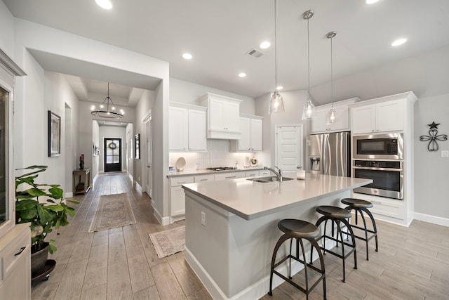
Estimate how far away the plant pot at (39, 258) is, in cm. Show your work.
Edge pixels: (47, 242), (32, 278)
Physical size ≈ 39.0 cm
Apparent size = √((47 - 32)² + (278 - 242)²) = 39 px
Focal length ≈ 180 px
Depth = focal length · physical size / apparent size = 180 · 39.0 / 39 = 180.0 cm
